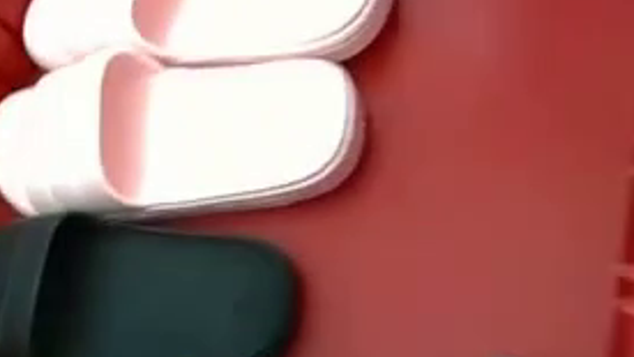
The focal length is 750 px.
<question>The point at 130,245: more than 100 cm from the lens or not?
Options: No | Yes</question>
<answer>No</answer>
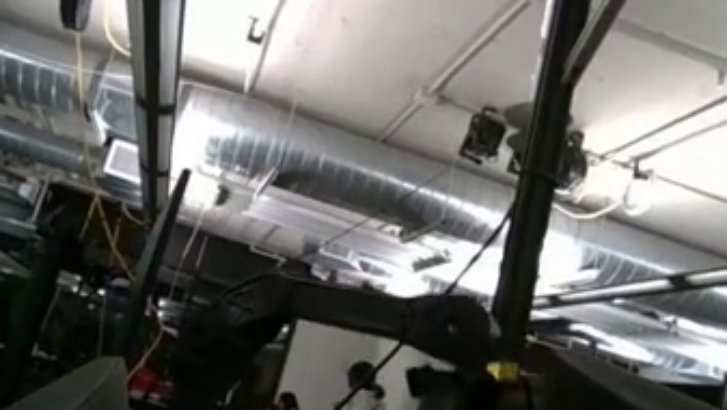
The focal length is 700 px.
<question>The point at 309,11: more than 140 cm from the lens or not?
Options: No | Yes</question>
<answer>Yes</answer>
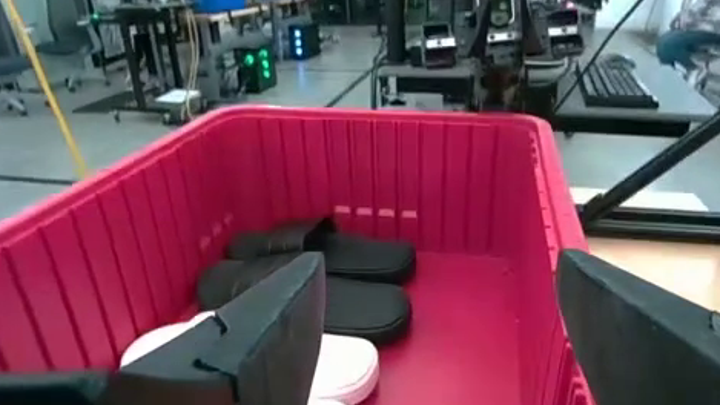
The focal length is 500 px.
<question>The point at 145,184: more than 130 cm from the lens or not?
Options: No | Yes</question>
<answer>No</answer>
